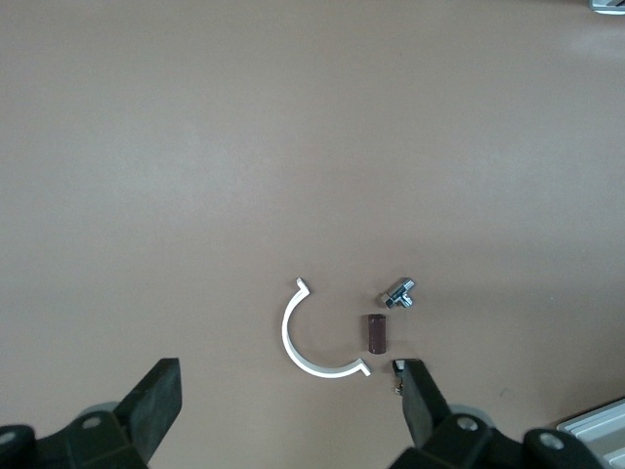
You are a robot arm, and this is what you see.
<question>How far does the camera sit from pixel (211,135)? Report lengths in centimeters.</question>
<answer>Approximately 62.0 cm.</answer>
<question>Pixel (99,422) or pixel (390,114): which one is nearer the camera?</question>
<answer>Pixel (99,422).</answer>
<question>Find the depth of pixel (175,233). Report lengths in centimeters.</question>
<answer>Approximately 63.3 cm.</answer>
